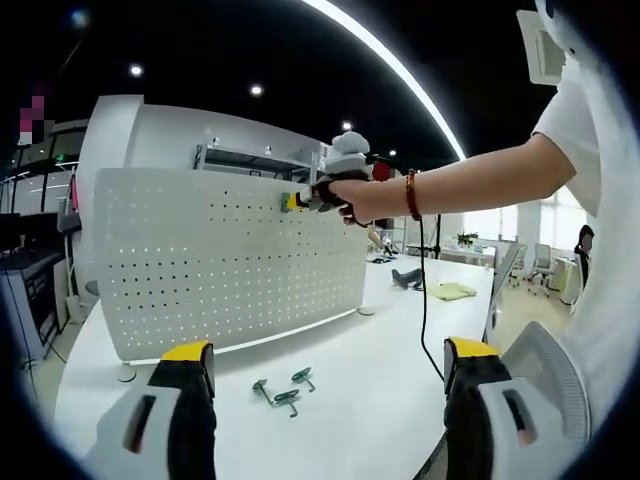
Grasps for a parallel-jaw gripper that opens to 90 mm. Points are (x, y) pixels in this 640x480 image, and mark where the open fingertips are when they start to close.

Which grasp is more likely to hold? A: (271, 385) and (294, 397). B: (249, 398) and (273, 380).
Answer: B

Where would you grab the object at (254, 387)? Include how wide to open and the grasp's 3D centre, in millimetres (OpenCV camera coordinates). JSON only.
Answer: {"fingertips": [[247, 391], [273, 388]], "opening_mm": 44, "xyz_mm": [-107, 242, 279]}

